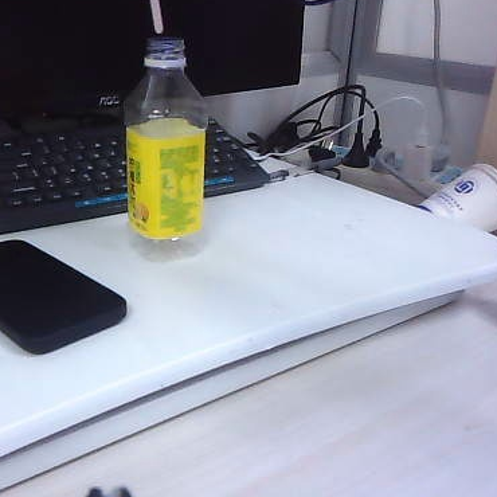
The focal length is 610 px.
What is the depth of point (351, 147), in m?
0.861
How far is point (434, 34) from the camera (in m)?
0.868
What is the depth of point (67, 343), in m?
0.397
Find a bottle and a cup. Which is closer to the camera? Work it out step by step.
Bottle: at (165, 110), depth ≈ 45.6 cm
Cup: at (478, 198), depth ≈ 61.8 cm
Compare the depths: 45.6 < 61.8
Answer: bottle
